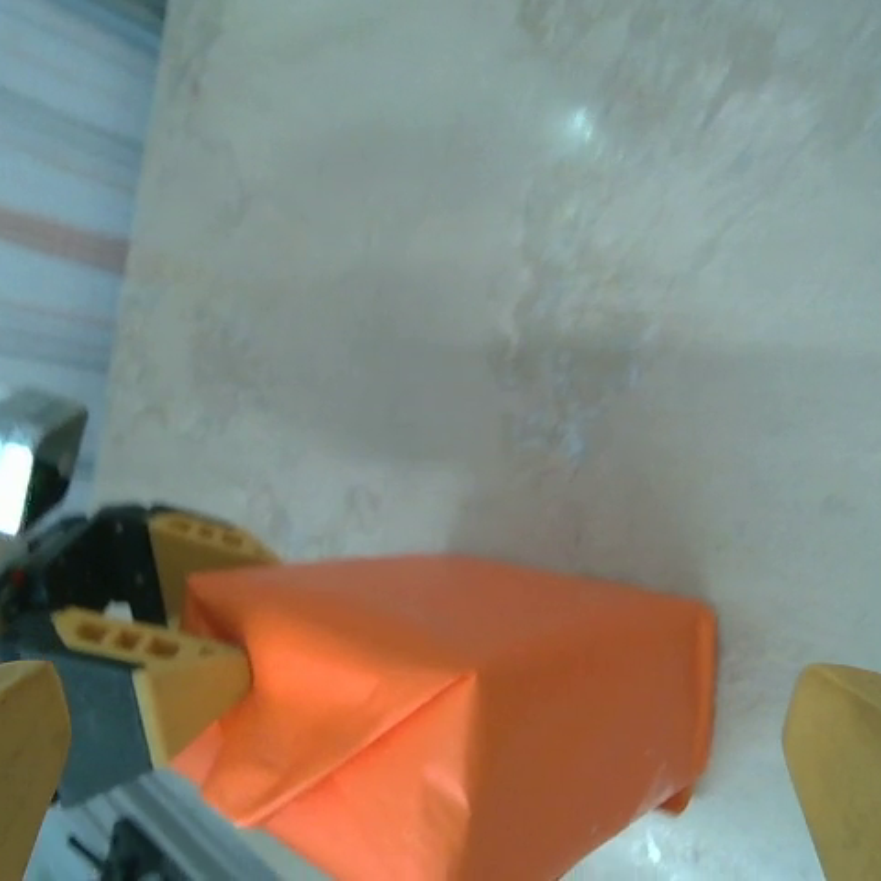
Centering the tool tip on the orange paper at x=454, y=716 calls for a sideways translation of 7 mm right.
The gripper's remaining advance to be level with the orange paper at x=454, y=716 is 64 mm.
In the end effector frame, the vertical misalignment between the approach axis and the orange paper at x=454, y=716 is 74 mm down.
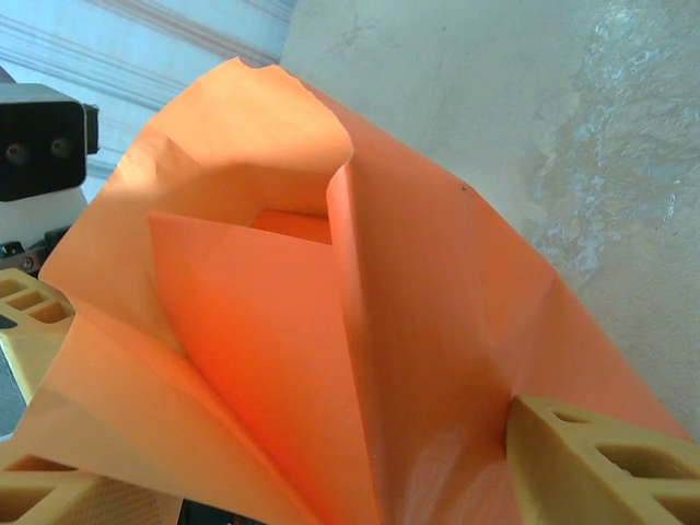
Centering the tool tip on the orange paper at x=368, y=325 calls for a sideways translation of 3 mm right.
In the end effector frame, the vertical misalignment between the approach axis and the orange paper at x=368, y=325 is 31 mm up.
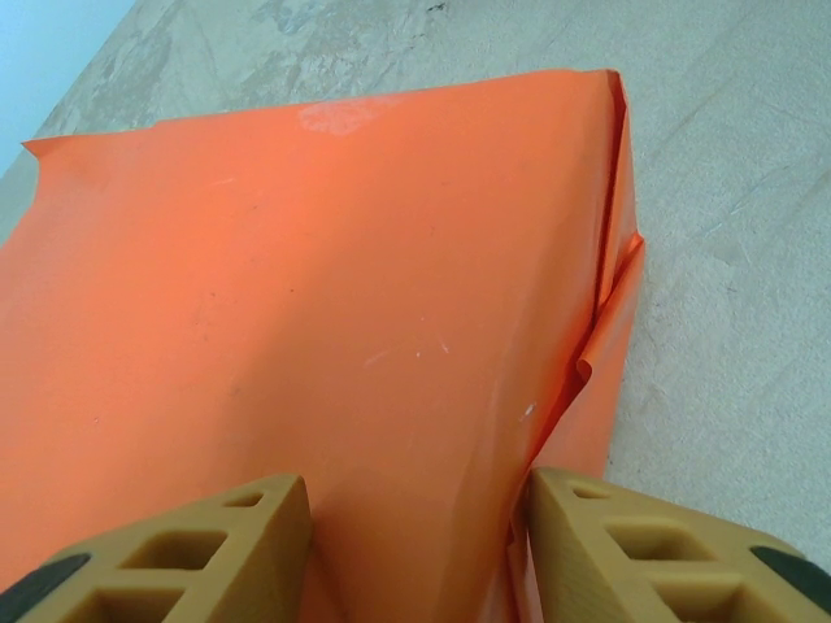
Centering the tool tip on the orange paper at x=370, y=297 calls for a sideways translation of 9 mm left.
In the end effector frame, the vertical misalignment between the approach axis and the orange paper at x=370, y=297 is 28 mm up.
